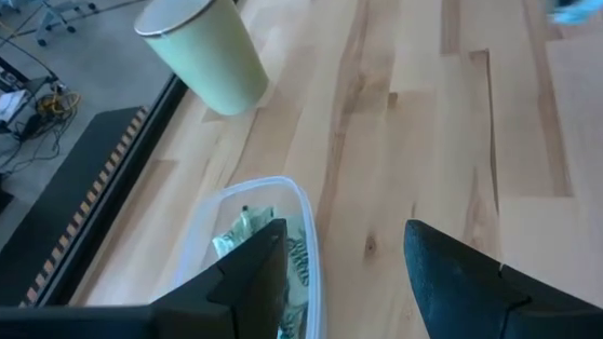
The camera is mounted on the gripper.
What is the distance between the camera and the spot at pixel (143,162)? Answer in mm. 406
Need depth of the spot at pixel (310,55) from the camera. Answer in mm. 408
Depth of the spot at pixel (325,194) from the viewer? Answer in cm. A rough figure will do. 29
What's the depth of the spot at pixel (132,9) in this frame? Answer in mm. 3399
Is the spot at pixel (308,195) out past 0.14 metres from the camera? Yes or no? yes
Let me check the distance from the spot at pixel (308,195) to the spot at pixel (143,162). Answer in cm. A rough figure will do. 22
